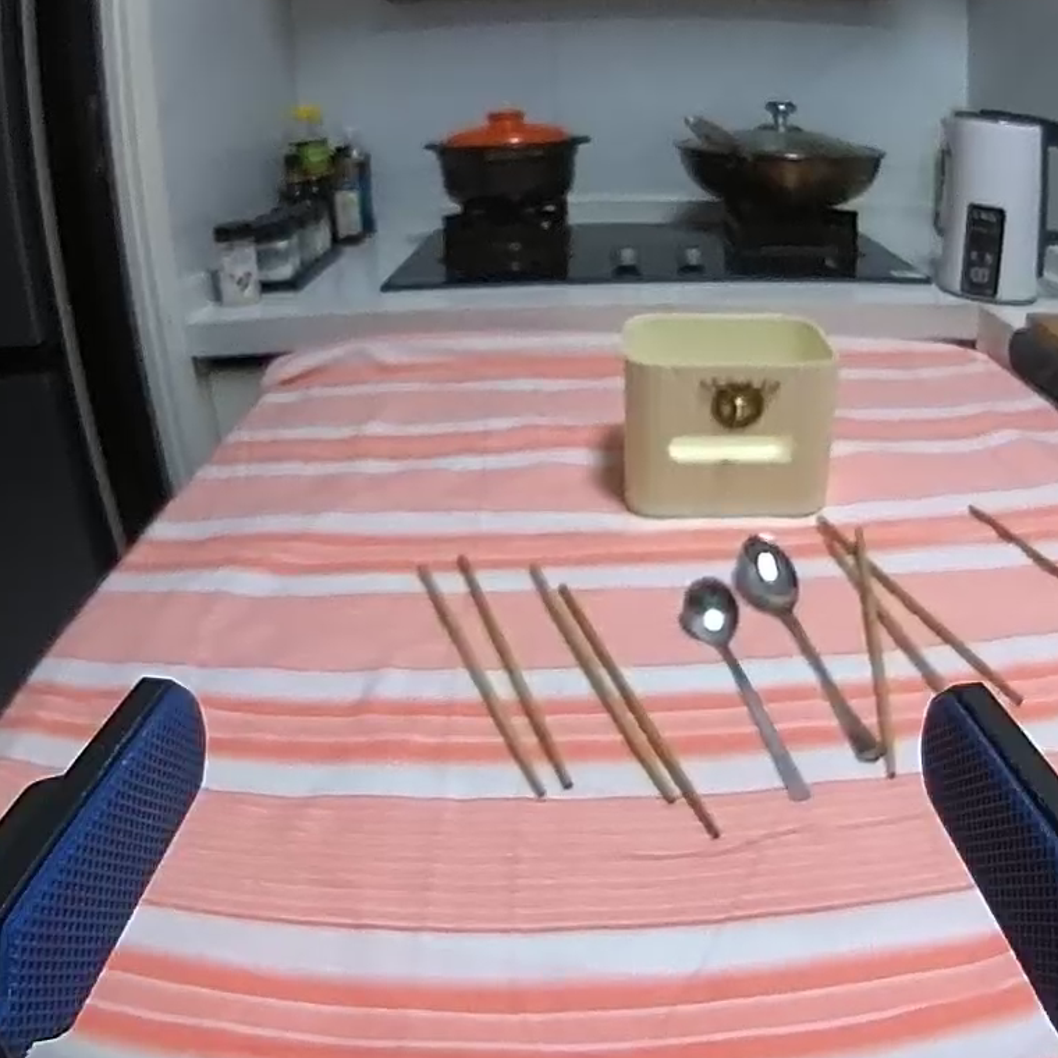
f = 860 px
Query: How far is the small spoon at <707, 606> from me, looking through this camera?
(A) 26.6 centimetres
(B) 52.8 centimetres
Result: (B) 52.8 centimetres
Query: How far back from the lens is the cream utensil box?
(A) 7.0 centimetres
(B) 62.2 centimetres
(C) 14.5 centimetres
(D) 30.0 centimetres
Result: (B) 62.2 centimetres
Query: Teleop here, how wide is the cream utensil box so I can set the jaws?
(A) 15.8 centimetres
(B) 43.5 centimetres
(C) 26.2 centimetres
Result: (A) 15.8 centimetres
